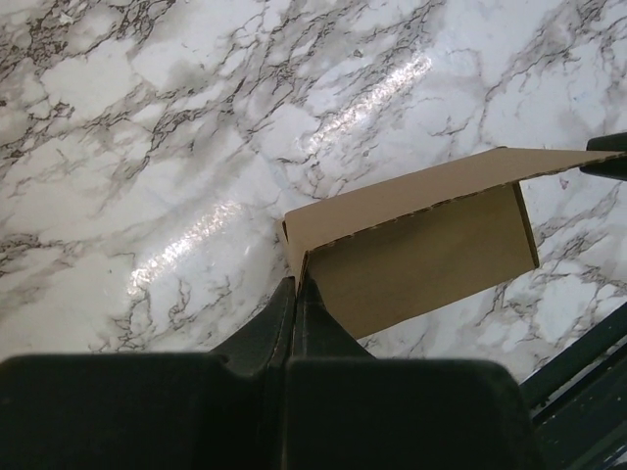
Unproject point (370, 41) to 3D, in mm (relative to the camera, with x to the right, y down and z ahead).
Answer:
(39, -140, 269)

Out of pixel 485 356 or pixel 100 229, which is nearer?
pixel 100 229

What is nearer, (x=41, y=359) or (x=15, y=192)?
(x=41, y=359)

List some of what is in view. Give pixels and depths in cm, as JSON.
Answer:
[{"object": "paper box", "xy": [431, 257], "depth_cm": 17.6}]

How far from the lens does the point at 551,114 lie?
28.6cm

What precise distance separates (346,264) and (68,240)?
7.87 inches

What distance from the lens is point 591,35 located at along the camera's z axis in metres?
0.286

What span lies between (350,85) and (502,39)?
0.392 ft

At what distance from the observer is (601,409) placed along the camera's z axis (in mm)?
304

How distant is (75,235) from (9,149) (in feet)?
0.227

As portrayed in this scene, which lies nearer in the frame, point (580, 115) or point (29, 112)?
point (29, 112)

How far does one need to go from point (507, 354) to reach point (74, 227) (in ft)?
1.071

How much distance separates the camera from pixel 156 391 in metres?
0.032

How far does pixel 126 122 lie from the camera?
0.838 feet

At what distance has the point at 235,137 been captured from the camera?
0.263m

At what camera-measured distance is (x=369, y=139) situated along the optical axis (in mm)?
273

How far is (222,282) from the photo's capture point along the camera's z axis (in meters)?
0.267

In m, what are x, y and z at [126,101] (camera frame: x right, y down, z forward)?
(-0.127, -0.093, 0.255)
